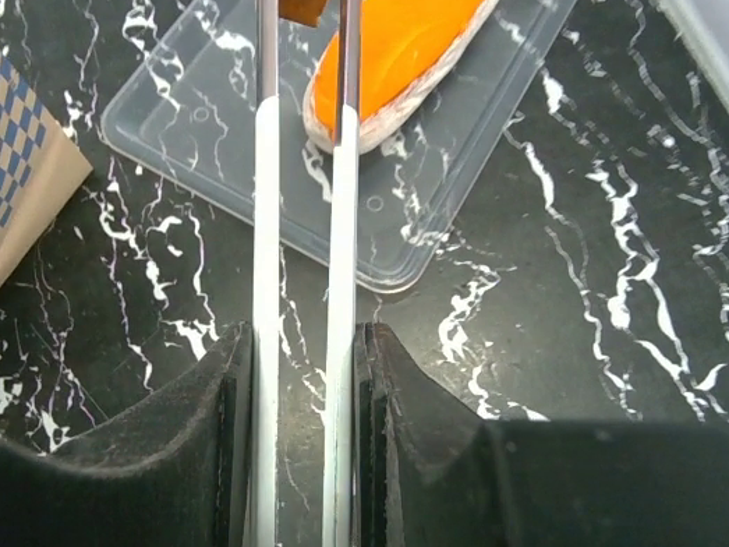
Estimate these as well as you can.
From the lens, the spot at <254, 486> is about 4.7 inches away.
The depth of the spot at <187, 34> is 17.8 inches.
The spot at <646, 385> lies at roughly 14.6 inches from the camera.
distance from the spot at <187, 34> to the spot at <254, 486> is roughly 16.4 inches
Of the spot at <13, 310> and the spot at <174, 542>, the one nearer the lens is the spot at <174, 542>.
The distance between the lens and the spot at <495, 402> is 14.5 inches.
